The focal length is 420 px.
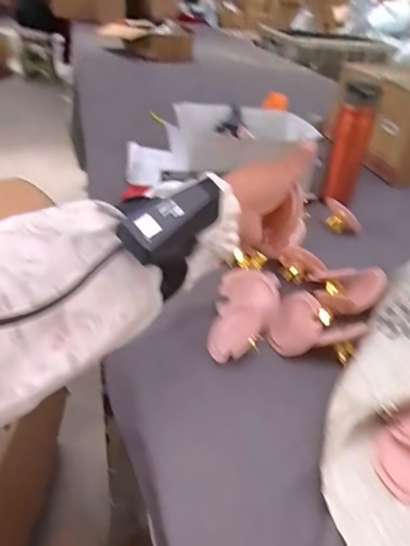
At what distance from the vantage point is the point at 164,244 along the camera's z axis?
0.257m

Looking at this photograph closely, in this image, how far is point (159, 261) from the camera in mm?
273

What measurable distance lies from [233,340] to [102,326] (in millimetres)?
231

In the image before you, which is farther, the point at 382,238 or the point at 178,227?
the point at 382,238

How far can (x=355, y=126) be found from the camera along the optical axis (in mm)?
773

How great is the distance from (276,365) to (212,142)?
646mm

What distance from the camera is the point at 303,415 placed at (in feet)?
1.397

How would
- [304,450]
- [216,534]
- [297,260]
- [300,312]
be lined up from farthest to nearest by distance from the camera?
[297,260], [300,312], [304,450], [216,534]

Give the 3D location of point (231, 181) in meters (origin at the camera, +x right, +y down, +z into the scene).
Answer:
(0.023, -0.078, 0.360)

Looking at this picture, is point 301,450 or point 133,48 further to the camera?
point 133,48

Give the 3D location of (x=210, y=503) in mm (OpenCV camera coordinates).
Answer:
(5, 192, 350)

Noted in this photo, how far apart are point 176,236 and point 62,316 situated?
0.084 metres

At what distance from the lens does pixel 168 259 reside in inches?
11.07

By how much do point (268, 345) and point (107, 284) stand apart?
0.928 ft

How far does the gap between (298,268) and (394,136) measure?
558 millimetres

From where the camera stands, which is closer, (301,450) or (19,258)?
(19,258)

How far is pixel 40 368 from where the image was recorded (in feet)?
0.780

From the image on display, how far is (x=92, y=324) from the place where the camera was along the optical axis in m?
0.261

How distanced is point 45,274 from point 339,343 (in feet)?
1.145

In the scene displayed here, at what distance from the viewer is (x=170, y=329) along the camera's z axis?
1.698 feet

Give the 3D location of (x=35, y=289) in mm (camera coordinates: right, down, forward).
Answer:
(-93, 9, 232)

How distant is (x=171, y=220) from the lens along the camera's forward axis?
261 mm

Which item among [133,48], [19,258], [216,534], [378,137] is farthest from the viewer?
[133,48]
